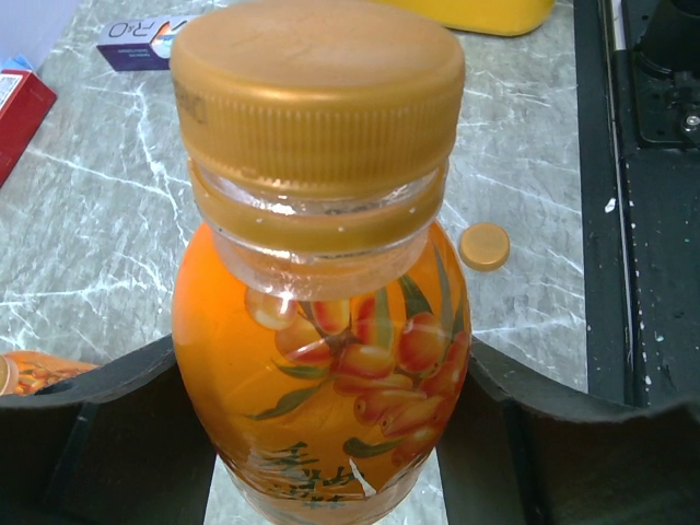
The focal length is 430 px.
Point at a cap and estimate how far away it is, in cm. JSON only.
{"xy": [485, 243], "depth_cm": 34.9}
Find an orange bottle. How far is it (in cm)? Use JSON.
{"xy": [322, 328], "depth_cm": 6.5}
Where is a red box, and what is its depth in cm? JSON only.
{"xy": [27, 98], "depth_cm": 53.7}
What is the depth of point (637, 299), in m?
0.32
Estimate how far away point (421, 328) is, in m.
0.07
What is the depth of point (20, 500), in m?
0.06
